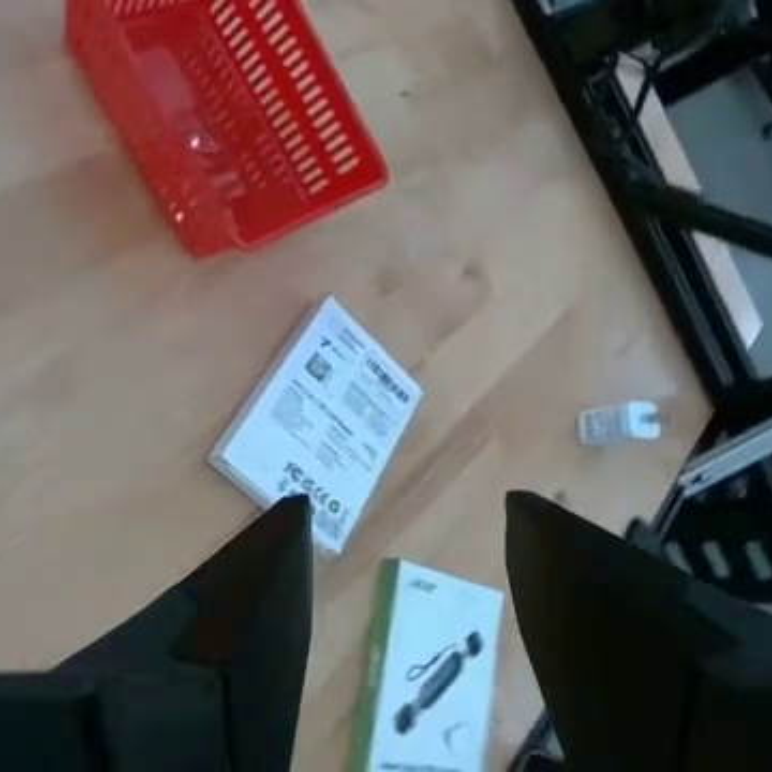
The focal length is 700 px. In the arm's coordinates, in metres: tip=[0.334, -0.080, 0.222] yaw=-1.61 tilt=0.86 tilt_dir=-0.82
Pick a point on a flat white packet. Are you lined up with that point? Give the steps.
Flat white packet: pixel (318, 421)
Where the gripper would land, going straight down: (15, 535)
Error right in the picture ≈ 0.140 m
Error up in the picture ≈ 0.060 m
Picture right, in the arm's axes = (cos(yaw), sin(yaw)) = (cos(-1.61), sin(-1.61)) = (-0.039, -0.999)
Picture up, in the arm's axes = (-sin(yaw), cos(yaw)) = (0.999, -0.039)
Move = error right · picture right + error up · picture up = 0.140 · (-0.039, -0.999) + 0.060 · (0.999, -0.039) = (0.054, -0.142) m
New position = tip + move = (0.334, -0.080) + (0.054, -0.142) = (0.388, -0.222) m
Distance to move = √(0.054² + (-0.142)²) = 0.152 m
Lined up (within 0.02 m)? 0.152 ≥ 0.02, so no
